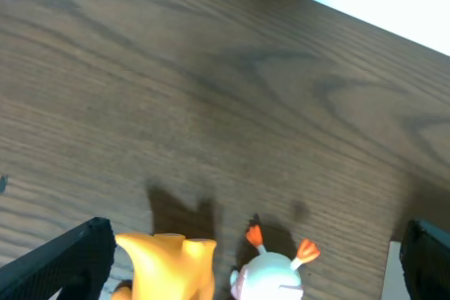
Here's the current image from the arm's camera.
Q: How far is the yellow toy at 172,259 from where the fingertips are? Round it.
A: 15 cm.
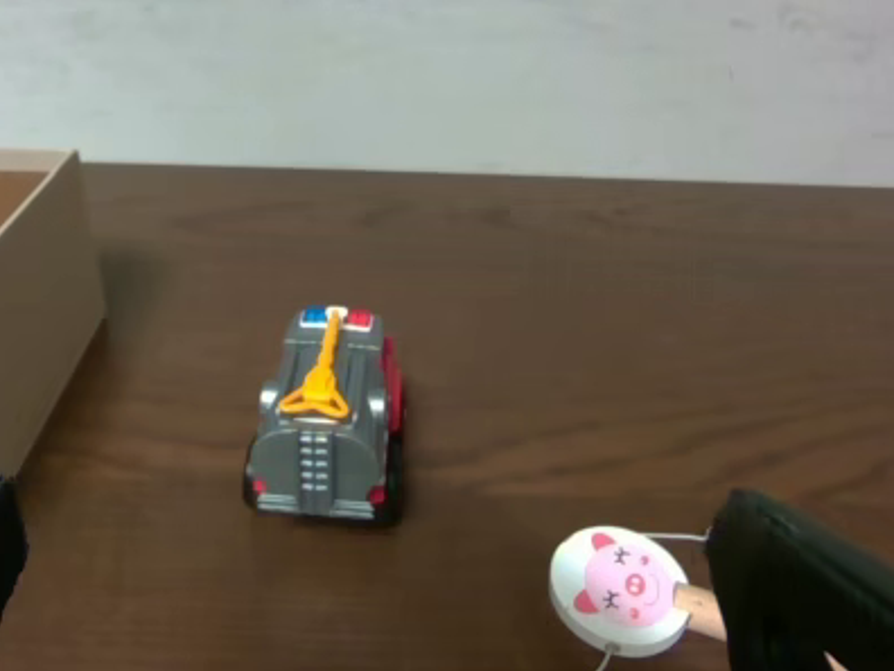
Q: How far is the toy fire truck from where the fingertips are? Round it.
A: 19 cm.
